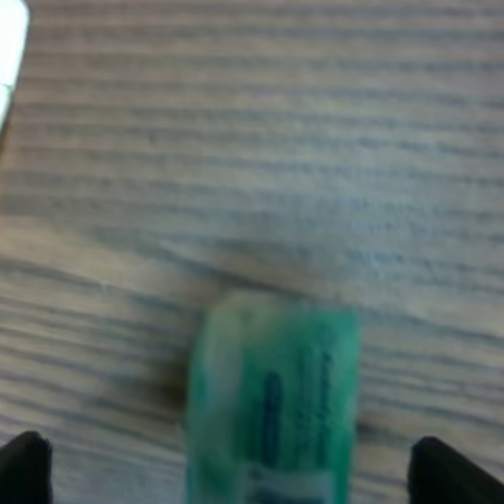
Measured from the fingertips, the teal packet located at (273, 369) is 0.03 m away.
